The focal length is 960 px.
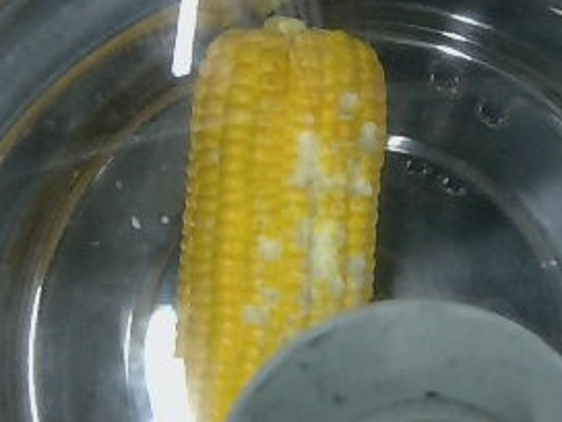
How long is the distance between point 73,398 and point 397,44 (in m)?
0.132

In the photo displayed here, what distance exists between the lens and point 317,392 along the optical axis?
0.154m

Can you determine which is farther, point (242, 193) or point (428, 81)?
point (428, 81)

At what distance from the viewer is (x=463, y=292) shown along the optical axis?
0.290m

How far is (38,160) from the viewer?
22.6 cm

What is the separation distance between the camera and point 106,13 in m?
0.200

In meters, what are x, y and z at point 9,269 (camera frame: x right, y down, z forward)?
(-0.066, 0.014, 0.242)

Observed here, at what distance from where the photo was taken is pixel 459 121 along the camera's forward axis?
27.5 cm

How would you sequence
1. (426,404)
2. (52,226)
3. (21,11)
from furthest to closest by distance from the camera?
(52,226) > (21,11) > (426,404)

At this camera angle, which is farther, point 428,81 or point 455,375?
point 428,81

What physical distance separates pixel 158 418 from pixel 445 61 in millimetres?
133

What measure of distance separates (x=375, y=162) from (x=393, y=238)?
0.168ft

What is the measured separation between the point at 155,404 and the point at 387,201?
0.091 m

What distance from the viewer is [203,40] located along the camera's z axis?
9.02 inches

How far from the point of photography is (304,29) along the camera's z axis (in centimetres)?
23.6

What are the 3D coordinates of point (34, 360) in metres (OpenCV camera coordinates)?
(-0.066, 0.040, 0.266)

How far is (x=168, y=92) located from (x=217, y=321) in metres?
0.059

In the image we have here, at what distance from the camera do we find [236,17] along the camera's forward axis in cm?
22.4

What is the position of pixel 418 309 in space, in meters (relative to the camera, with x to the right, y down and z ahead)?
(0.023, 0.016, 0.158)

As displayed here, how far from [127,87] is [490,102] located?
0.100m

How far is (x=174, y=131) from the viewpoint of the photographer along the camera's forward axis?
0.265m

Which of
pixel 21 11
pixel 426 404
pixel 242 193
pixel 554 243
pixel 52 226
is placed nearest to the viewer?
pixel 426 404

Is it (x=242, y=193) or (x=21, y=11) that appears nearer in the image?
(x=21, y=11)
